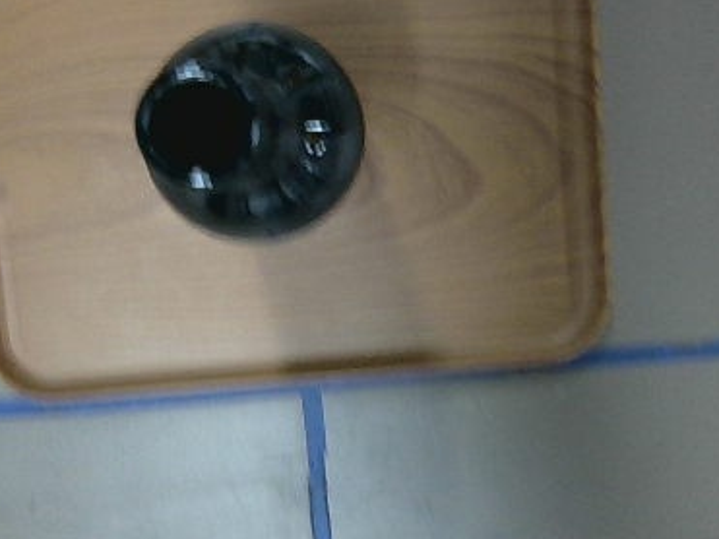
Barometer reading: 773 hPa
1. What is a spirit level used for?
It is used to check whether a surface is perfectly horizontal or vertical.
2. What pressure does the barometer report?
The barometer reports 773 hPa.
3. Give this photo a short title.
Black vessel on a wooden tray
4. camera distance: the point at [702, 64] less than the point at [235, 47]?
No.
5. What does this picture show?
A shiny black rounded vessel with a wide opening sits on a wood-grain tray, on a grey surface marked with blue lines.
6. Calculate the distance from the point at [250, 126] to the point at [586, 433].
26.5 centimeters.
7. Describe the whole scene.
Seen from above, a glossy black round container stands on a brown wood-grain tray with a raised rim and rounded corners. The tray rests on a grey surface with blue lines on it. The image is a little blurry, and a soft shadow falls across the tray.
